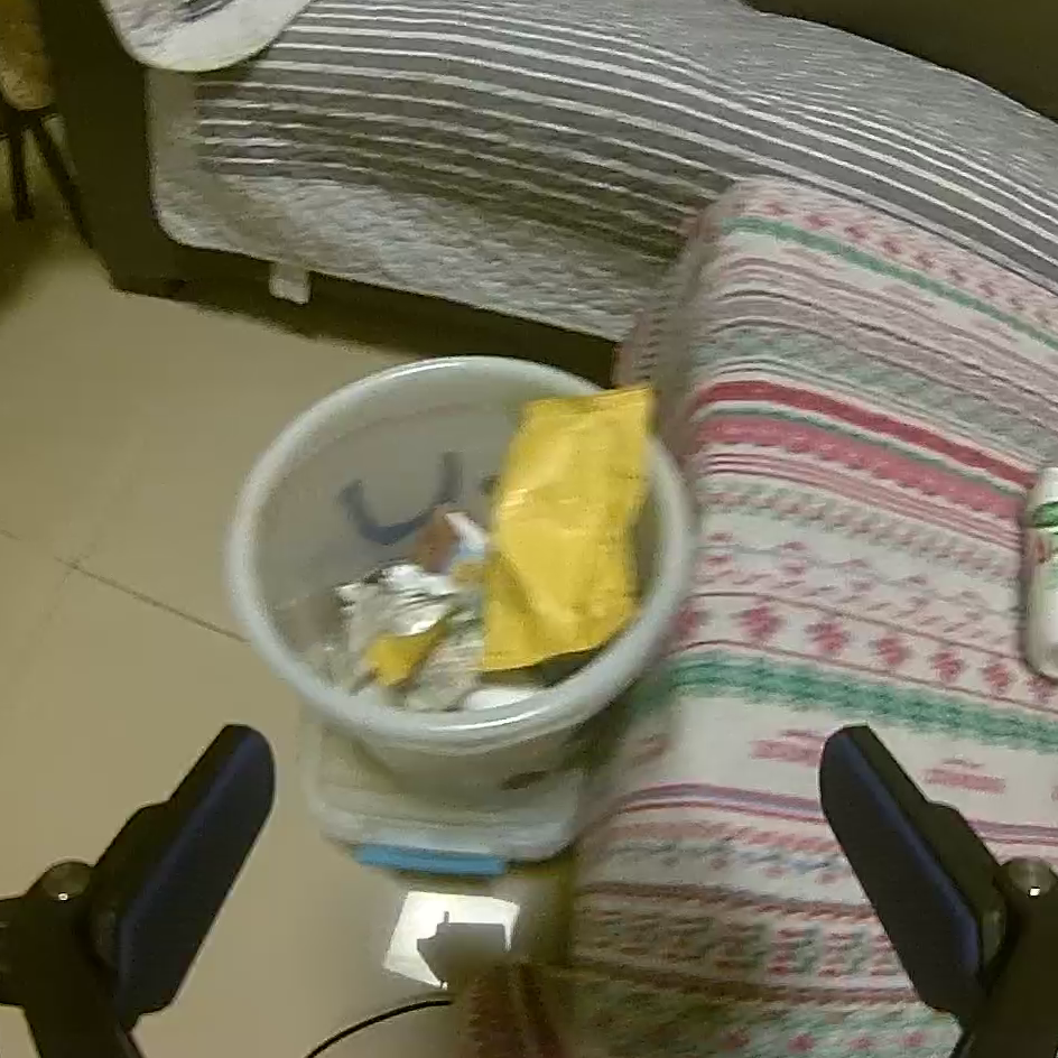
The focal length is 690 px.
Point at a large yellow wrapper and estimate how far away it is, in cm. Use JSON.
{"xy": [576, 460], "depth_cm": 28.5}
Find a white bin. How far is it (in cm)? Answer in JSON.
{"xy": [340, 495], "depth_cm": 33.8}
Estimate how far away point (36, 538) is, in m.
0.57
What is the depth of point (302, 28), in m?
0.46
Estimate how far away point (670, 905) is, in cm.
19.2
